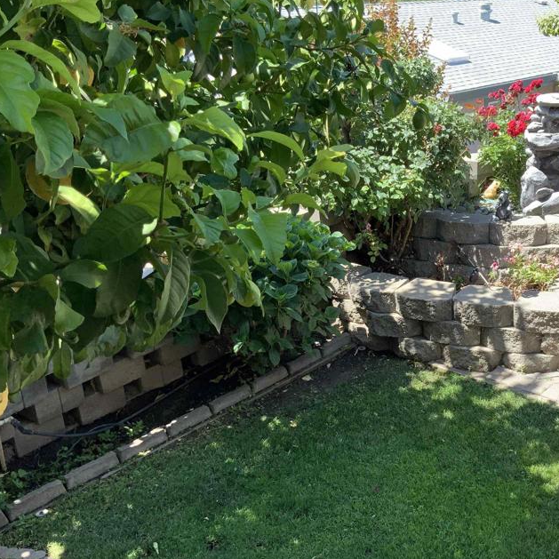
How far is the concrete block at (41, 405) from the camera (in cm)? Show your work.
Edges: (27, 416), (61, 400)
Actual size ~ 22.3 cm
Apparent size = sqrt((61 - 27)**2 + (416 - 400)**2) = 38 px
Focal length ~ 760 px
Distance from the camera = focal length * actual size / apparent size = 760 * 22.3 / 38 = 446.0 cm
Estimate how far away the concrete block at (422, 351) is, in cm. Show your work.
Edges: (397, 344), (442, 354)
Actual size ~ 33.0 cm
Apparent size = sqrt((442 - 397)**2 + (354 - 344)**2) = 46 px
Distance from the camera = focal length * actual size / apparent size = 760 * 33.0 / 46 = 545.2 cm
